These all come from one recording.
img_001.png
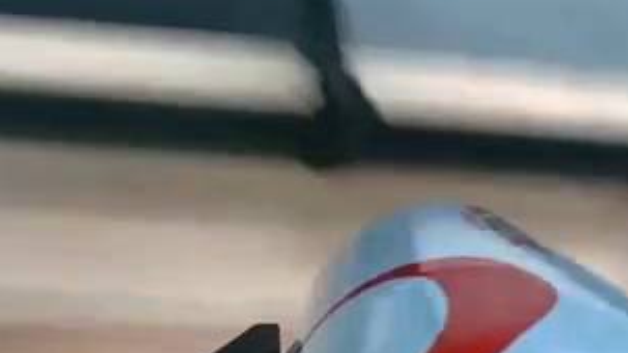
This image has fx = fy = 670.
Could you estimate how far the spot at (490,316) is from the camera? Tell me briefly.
3 in or so.
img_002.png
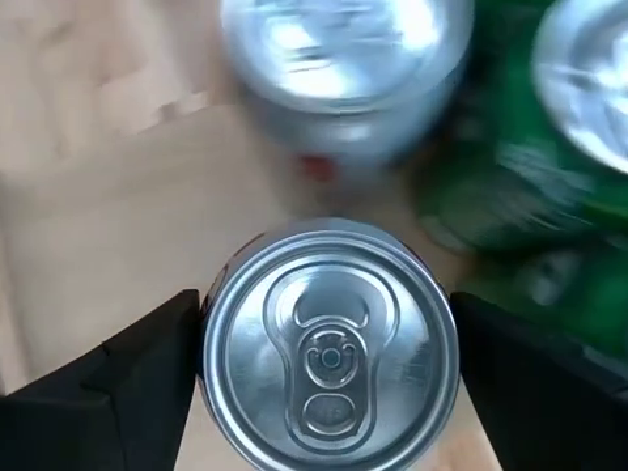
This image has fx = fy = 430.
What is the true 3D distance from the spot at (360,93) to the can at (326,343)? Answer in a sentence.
The distance is about 2 in.
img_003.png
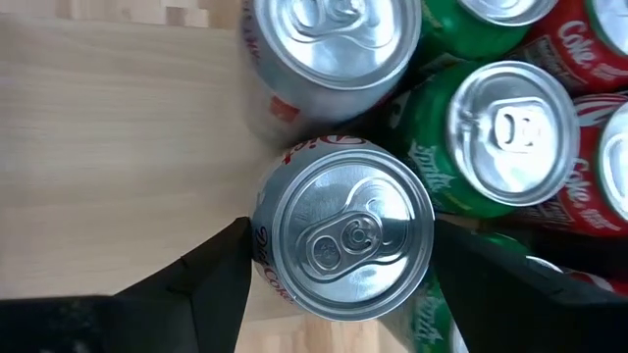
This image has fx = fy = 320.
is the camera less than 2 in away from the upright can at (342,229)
no
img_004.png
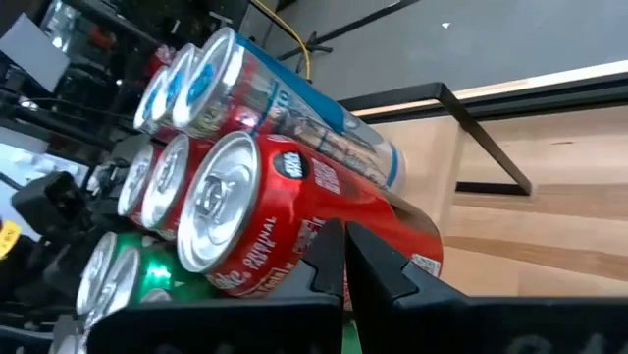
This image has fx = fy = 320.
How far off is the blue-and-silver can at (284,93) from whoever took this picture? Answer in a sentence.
The blue-and-silver can at (284,93) sits about 6 in away.
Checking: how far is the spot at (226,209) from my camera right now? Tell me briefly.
About 5 in from the camera.
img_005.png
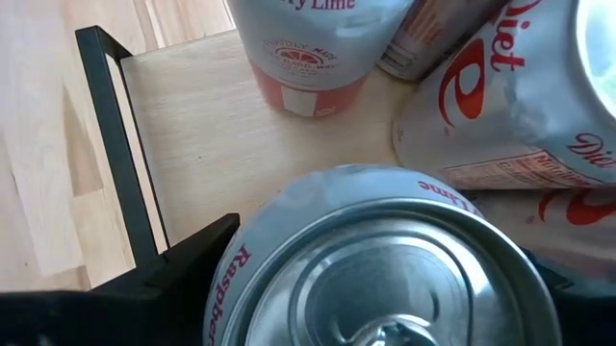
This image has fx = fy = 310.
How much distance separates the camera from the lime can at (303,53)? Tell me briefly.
Roughly 4 in.
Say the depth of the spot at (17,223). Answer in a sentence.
The camera is 12 in from the spot at (17,223).
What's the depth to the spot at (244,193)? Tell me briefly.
7 in.
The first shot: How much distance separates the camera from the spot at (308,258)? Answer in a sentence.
I'd estimate 10 in.
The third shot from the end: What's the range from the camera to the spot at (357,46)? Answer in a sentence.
It's 4 in away.
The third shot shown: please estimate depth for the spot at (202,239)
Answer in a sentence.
It's 8 in away.
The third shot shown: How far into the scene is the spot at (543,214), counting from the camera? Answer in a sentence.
I'd estimate 6 in.
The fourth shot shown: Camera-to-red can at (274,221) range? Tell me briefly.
Somewhere near 4 in.
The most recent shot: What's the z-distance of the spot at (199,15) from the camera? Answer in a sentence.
It's 13 in away.
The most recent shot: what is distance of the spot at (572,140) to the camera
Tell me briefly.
3 in, roughly.
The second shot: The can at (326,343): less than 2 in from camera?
no
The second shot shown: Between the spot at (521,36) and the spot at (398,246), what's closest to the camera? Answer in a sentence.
The spot at (398,246) is closer to the camera.
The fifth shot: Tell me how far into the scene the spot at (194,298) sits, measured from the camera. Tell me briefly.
About 3 in.
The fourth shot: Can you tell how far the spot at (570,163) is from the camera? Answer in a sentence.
It's about 11 in away.
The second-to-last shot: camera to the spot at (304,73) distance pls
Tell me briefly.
Roughly 94 in from the viewpoint.
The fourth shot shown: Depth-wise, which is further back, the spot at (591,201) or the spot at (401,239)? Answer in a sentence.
The spot at (591,201) is farther.
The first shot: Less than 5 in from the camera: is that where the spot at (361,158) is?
no
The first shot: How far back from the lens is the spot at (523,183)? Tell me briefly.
Somewhere near 10 in.
